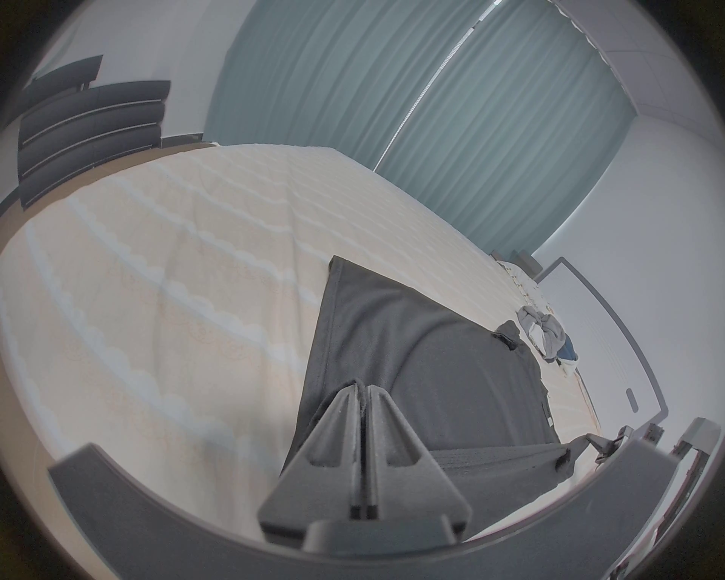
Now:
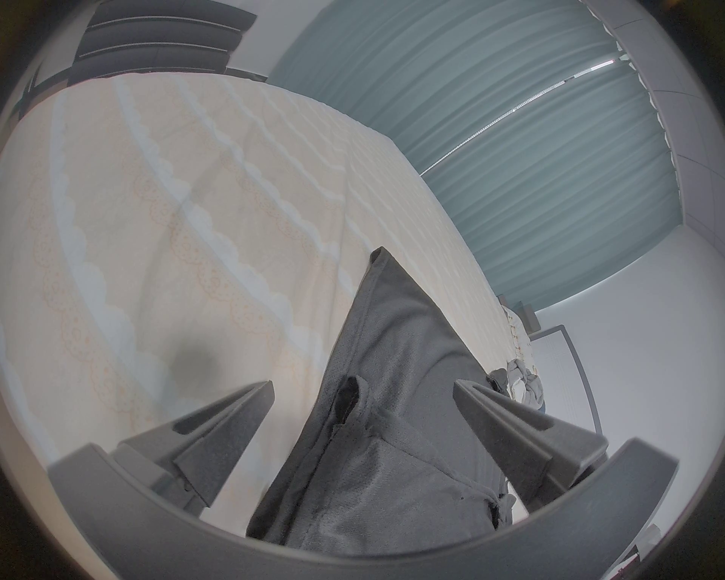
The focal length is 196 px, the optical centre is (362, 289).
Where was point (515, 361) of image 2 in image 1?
[524, 309]
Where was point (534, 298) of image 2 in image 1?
[526, 241]
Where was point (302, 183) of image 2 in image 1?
[250, 229]
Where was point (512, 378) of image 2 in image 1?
[525, 326]
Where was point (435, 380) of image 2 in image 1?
[426, 354]
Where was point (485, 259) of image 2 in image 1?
[465, 224]
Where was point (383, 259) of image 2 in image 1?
[338, 265]
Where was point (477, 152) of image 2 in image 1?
[418, 127]
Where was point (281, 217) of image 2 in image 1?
[239, 265]
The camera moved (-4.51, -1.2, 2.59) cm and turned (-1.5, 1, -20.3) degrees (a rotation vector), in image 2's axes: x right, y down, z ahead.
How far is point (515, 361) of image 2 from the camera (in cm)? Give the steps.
In image 1: (524, 309)
Lens distortion: too large to triangulate
Depth by eye ≈ 63.6 cm
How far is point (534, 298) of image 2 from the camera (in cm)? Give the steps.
In image 1: (526, 241)
Lens distortion: too large to triangulate
Depth by eye ≈ 155.0 cm
